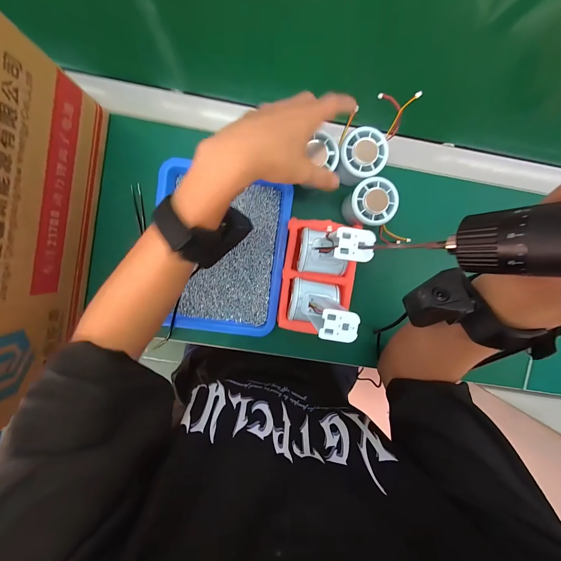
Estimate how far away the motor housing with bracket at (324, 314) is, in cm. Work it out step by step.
Edge pixels: (289, 304), (360, 319)
True size ≈ 7.7 cm
Size in pixels = √((360 - 289)² + (319 - 304)²) = 73 px
Focal length ≈ 260 px
Distance = focal length × true size / size in pixels = 260 × 7.7 / 73 = 27.4 cm
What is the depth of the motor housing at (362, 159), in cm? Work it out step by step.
Edge pixels: (356, 128), (356, 184)
True size ≈ 7.2 cm
Size in pixels = 184 - 128 = 56 px
Distance = focal length × true size / size in pixels = 260 × 7.2 / 56 = 33.4 cm
